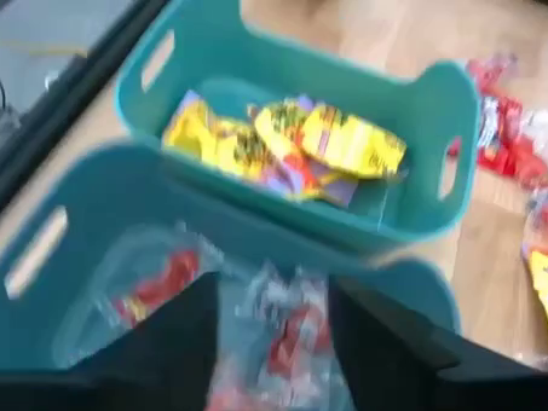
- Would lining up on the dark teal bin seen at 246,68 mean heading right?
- no
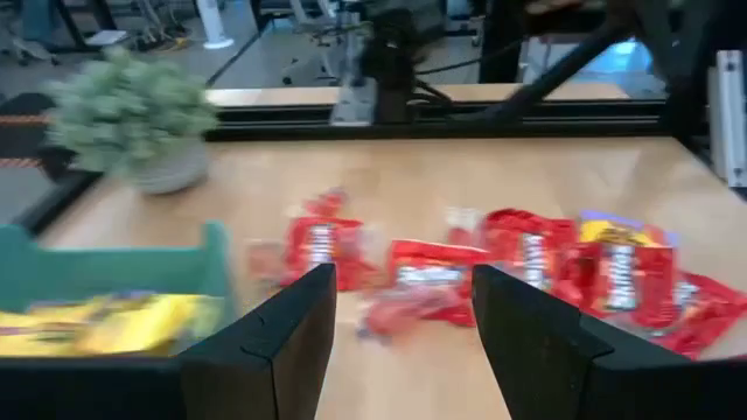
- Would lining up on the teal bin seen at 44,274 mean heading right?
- no
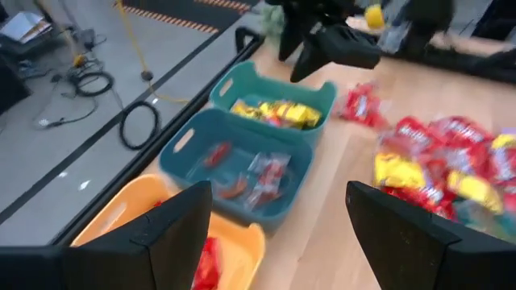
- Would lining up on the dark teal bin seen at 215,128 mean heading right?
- no
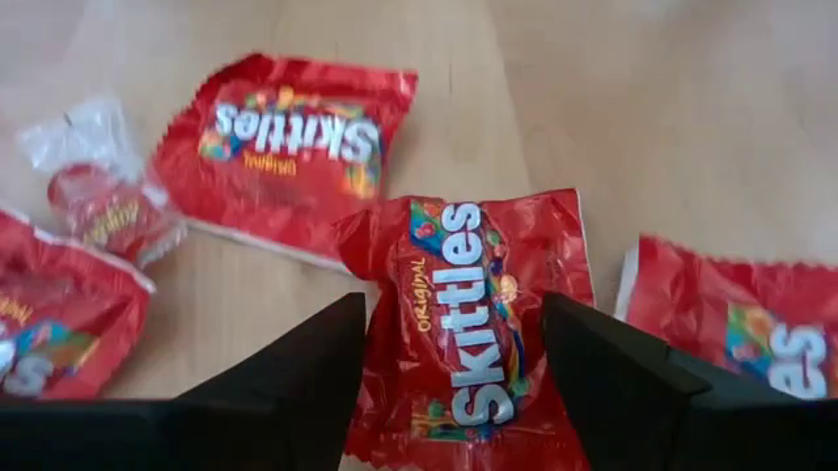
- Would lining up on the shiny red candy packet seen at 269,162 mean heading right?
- no
